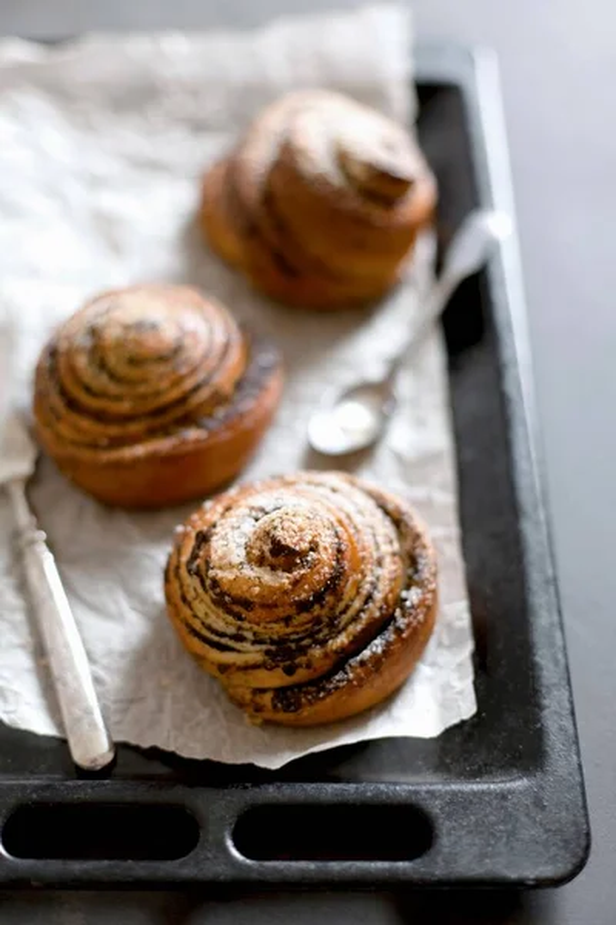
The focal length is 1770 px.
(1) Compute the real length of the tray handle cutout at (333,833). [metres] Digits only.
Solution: 0.065
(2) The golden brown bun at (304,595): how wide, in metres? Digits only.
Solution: 0.090
